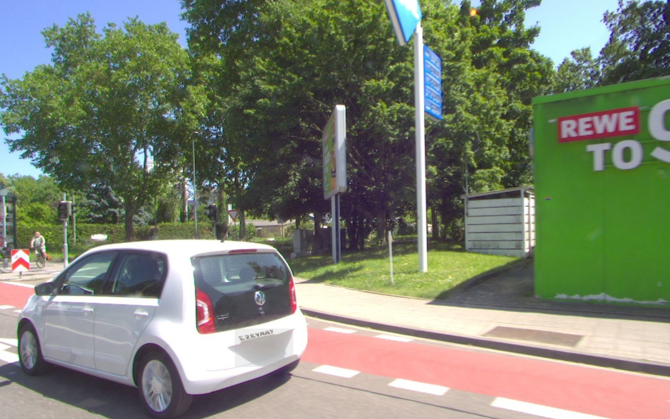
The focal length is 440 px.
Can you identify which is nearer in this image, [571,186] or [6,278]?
[571,186]

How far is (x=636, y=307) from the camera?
731 cm

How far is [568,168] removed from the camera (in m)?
8.03

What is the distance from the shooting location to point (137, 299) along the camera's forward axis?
3893 mm

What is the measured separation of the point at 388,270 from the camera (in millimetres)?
12945

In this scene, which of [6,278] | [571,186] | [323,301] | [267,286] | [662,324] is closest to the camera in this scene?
[267,286]

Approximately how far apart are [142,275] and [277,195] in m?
16.7

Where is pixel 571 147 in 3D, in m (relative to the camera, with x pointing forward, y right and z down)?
(8.02, 4.39, -1.10)

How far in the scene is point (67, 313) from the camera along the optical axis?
4.53 m

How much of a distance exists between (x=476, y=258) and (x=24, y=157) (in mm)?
39262

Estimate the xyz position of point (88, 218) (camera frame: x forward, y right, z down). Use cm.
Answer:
(5277, -2875, 108)

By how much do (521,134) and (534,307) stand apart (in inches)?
738

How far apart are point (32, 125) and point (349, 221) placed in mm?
25541

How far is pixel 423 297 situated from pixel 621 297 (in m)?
3.63

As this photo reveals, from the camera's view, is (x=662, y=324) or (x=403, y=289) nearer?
(x=662, y=324)

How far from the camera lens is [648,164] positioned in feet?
24.0

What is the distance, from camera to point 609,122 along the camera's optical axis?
7.60 metres

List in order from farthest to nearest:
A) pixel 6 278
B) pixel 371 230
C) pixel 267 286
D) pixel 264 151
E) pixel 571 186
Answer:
pixel 371 230, pixel 264 151, pixel 6 278, pixel 571 186, pixel 267 286

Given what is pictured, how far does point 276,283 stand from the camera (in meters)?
4.41

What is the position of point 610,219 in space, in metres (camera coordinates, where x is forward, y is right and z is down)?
(7.62, 4.92, 0.17)

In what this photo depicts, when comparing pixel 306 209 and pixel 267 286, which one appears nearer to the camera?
pixel 267 286

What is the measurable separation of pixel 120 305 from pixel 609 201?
780cm

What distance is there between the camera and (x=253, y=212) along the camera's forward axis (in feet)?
78.0
